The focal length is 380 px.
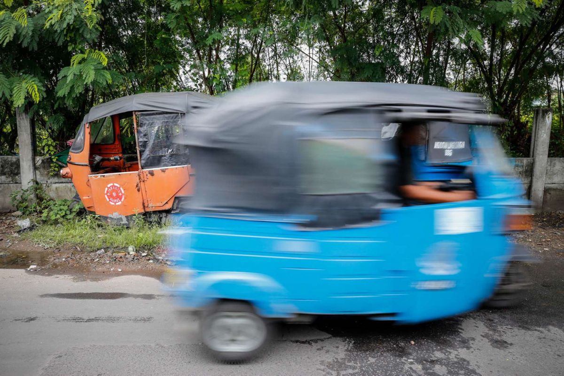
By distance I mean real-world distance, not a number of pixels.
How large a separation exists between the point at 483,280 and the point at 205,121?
2710mm

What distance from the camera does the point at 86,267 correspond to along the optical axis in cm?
538

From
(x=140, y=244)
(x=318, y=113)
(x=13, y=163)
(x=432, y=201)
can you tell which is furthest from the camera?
(x=13, y=163)

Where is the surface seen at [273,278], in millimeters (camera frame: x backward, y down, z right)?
(-2924, 692, -63)

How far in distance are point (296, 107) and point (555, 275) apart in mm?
4392

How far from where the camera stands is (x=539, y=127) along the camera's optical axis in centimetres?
740

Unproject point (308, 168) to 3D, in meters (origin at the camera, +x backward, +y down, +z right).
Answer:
(-2.84, -0.14, 0.19)

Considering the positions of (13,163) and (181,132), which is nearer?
(181,132)

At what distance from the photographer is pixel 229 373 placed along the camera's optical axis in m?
3.00

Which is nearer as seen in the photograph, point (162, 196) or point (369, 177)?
point (369, 177)

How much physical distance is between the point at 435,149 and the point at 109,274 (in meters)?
4.36

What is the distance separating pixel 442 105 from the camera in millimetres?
3033

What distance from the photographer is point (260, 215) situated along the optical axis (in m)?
2.92

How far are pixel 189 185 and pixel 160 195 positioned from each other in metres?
0.49

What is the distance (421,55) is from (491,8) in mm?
2159

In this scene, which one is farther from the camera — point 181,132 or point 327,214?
point 181,132

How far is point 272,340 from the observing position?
3.41 m

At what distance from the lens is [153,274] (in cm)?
515

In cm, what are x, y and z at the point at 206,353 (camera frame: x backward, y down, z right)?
(-327, 142, -65)

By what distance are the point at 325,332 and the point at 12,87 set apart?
6687 millimetres

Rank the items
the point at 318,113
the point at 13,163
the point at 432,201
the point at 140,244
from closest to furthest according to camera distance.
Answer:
the point at 318,113 → the point at 432,201 → the point at 140,244 → the point at 13,163

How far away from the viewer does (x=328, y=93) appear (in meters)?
3.02

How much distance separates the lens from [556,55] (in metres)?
8.17
